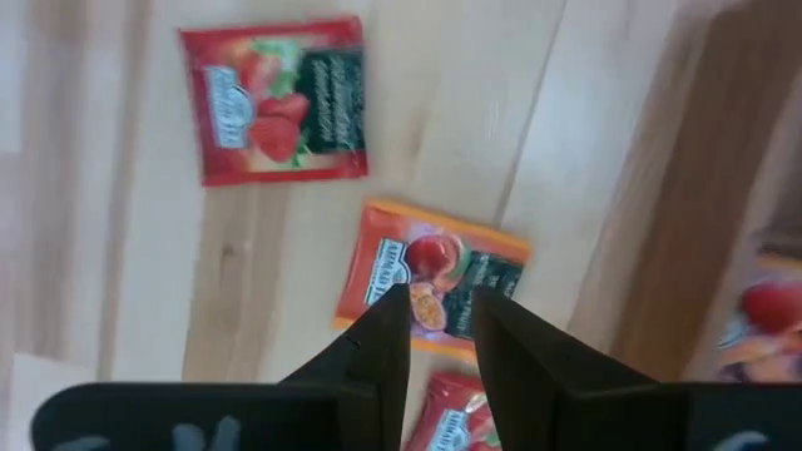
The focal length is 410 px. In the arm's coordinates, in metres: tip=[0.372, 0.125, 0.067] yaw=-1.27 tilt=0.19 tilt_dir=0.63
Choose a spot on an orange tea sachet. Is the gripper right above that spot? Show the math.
Orange tea sachet: pixel (434, 281)
Spot straight below the gripper: (437, 240)
Offset right in the image ≈ -0.002 m
Offset up in the image ≈ -0.019 m
Image right, in the arm's axes = (cos(yaw), sin(yaw)) = (cos(-1.27), sin(-1.27)) = (0.296, -0.955)
Image up, in the arm's axes = (-sin(yaw), cos(yaw)) = (0.955, 0.296)
Move = offset right × image right + offset up × image up = -0.002 × (0.296, -0.955) + (-0.019) × (0.955, 0.296) = (-0.019, -0.004) m
Target = tip + move = (0.372, 0.125) + (-0.019, -0.004) = (0.353, 0.121) m
Length of the move = √((-0.019)² + (-0.004)²) = 0.019 m
Lined up (within 0.02 m)? 0.019 < 0.02, so yes
